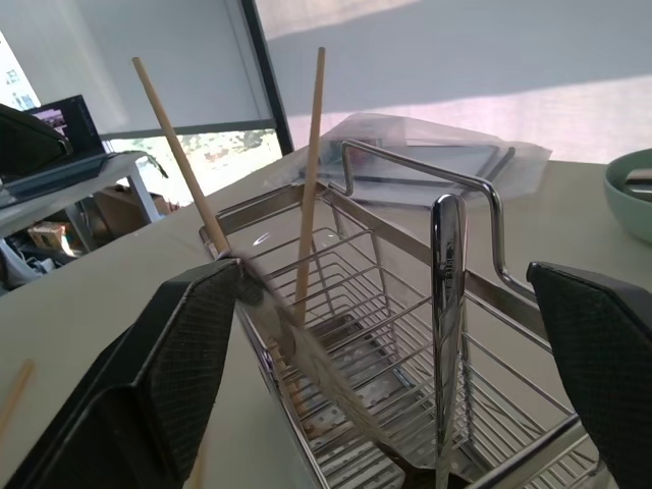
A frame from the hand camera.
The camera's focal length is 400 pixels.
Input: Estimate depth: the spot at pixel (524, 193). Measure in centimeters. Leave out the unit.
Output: 47.0
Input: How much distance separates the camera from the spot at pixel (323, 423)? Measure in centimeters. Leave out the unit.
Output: 26.9
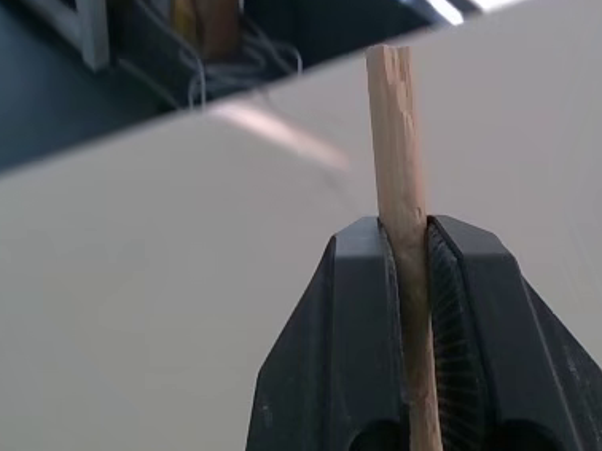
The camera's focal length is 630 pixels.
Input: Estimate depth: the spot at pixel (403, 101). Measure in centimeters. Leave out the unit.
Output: 10.3
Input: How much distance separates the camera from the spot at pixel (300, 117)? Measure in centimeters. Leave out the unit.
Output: 31.4
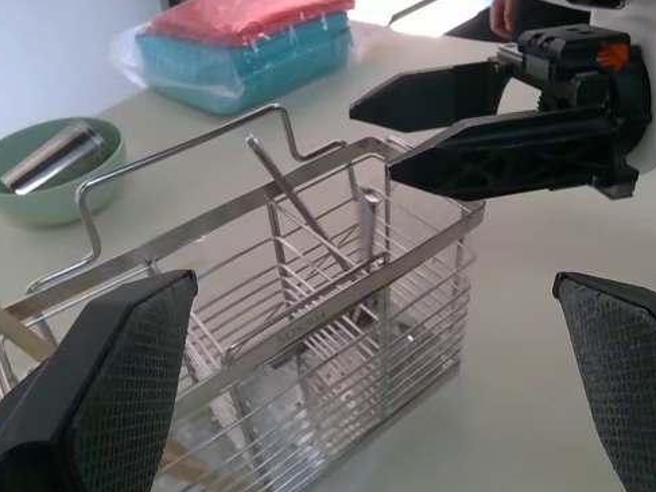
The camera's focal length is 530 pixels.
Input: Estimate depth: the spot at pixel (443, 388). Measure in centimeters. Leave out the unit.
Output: 31.9
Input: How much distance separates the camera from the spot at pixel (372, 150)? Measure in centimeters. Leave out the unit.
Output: 27.9
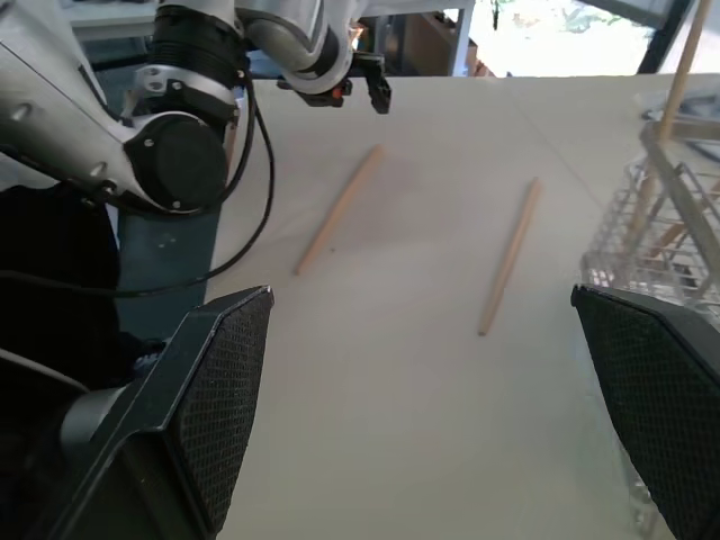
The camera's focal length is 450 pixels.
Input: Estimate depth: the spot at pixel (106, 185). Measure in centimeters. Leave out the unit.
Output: 26.1
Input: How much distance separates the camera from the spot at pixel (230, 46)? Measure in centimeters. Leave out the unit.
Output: 30.0
